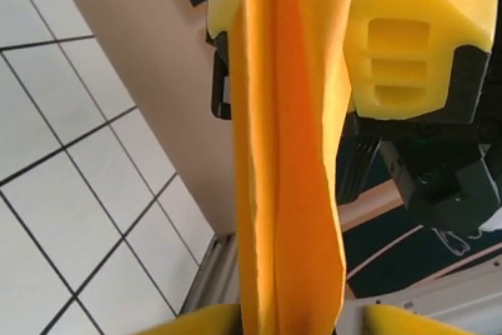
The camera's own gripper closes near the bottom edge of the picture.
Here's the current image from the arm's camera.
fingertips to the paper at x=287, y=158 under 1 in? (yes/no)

no

